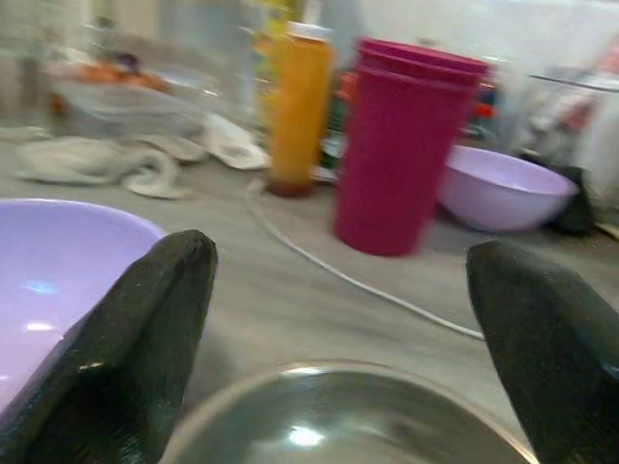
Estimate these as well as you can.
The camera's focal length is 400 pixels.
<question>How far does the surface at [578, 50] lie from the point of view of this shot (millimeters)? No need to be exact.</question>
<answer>465</answer>
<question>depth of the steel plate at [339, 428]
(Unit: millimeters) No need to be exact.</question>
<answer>158</answer>
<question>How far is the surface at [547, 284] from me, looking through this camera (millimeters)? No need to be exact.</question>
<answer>71</answer>
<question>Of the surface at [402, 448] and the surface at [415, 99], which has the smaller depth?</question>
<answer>surface at [402, 448]</answer>
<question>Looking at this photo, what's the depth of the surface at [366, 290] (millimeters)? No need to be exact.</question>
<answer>286</answer>
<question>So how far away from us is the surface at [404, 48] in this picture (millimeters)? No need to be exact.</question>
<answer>264</answer>
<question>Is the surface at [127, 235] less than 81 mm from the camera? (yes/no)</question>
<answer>No.</answer>
